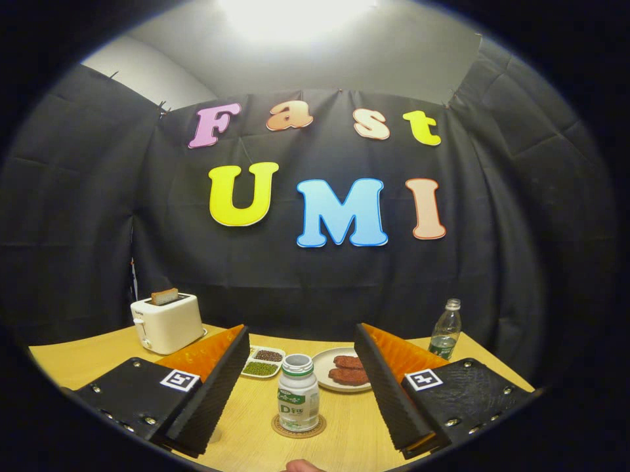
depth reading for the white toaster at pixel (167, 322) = 0.402 meters
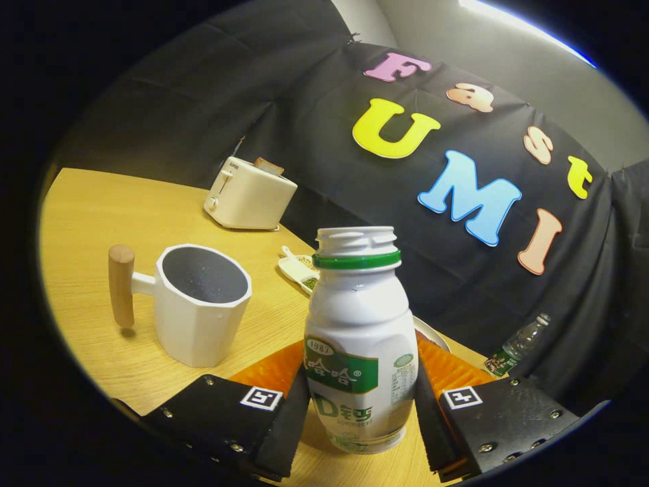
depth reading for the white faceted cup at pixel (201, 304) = 0.118 meters
